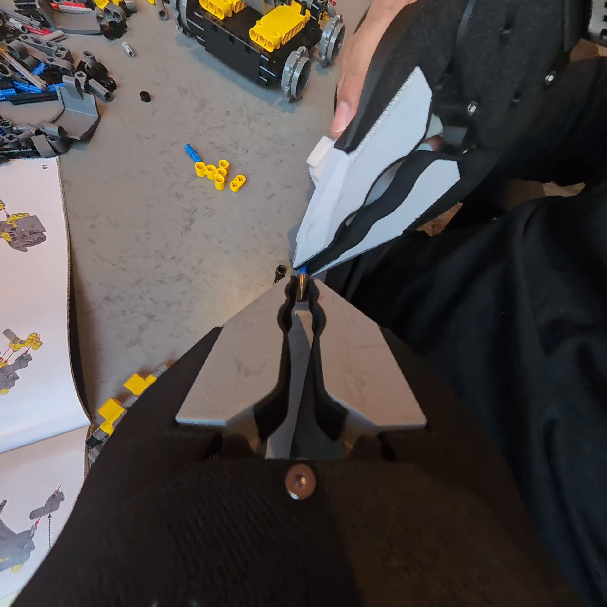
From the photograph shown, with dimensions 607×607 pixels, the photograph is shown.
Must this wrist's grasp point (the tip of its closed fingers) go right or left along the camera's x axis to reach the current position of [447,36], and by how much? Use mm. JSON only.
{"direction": "right", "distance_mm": 56}

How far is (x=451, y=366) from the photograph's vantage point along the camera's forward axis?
0.571 feet

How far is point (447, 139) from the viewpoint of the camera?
0.441 ft

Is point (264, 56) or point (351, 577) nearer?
point (351, 577)

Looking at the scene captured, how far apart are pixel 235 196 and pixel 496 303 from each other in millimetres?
206

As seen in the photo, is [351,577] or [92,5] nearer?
[351,577]

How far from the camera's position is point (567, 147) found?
0.848 feet

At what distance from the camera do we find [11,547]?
106 mm

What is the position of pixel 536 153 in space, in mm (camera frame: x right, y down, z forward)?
(243, -156, 265)

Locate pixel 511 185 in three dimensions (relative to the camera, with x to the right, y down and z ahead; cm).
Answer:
(28.0, -15.8, 34.1)

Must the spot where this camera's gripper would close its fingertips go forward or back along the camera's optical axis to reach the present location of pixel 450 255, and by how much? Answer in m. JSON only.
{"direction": "forward", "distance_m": 0.061}

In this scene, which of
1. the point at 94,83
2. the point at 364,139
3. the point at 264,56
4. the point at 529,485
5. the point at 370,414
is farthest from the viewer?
the point at 264,56

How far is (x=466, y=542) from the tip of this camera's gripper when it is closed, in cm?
12.6

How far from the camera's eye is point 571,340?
0.475ft

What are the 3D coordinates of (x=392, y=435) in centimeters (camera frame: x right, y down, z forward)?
(2.2, 3.2, 6.2)

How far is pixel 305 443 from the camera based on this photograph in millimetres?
161

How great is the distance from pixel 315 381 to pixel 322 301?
42mm

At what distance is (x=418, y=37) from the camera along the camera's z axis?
96mm

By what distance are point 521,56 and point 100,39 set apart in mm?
314

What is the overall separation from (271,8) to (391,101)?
221mm

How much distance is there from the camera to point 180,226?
18.5cm

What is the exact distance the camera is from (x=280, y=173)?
22.3 centimetres

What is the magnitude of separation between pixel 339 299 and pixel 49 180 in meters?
0.211

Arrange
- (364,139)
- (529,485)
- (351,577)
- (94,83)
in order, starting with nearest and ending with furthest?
(351,577)
(364,139)
(529,485)
(94,83)

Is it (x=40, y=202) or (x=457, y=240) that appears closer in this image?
(x=40, y=202)

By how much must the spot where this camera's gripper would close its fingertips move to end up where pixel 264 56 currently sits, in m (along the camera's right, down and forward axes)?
(-0.034, -0.197, 0.067)

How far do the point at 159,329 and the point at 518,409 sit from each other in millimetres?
217
